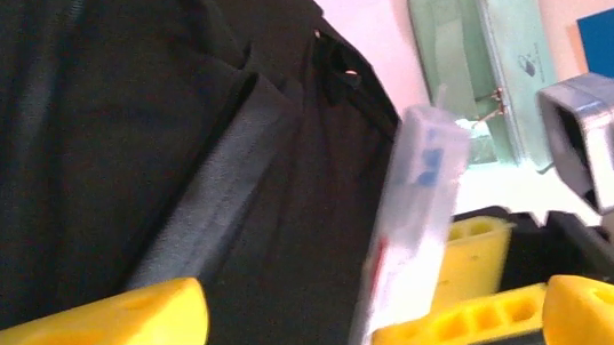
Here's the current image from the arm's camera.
Q: Where, right or left, would the pouch @ (487, 55) be in a top-bottom flipped copy of the picture?
A) left B) right
A: B)
Q: If this image is rotated 90 degrees counterclockwise, would the pouch @ (487, 55) end up above or below the gripper?
A) above B) below
A: A)
Q: If the robot kept only the left half of the image, would the part of the backpack @ (125, 65) still be visible?
A) yes B) no
A: A)
